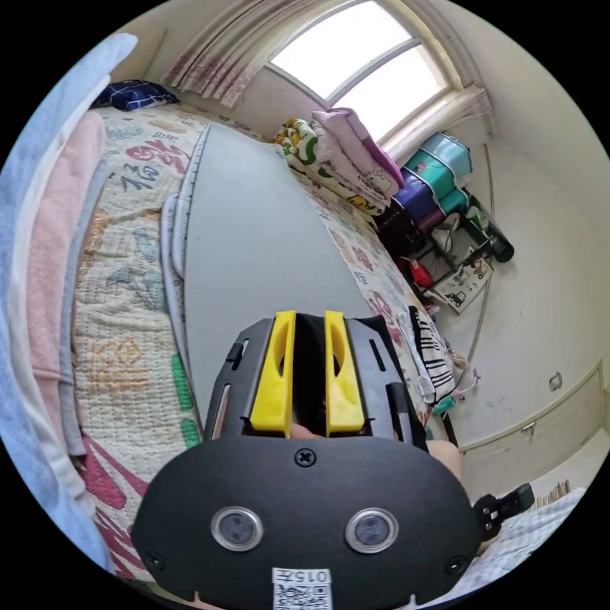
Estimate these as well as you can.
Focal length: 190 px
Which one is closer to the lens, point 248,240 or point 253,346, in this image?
point 253,346
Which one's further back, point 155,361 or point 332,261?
point 332,261
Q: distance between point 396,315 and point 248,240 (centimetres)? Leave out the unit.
61.6
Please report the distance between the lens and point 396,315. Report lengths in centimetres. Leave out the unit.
70.2
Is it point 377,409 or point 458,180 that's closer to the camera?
point 377,409
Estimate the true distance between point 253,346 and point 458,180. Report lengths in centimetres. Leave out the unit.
235.7
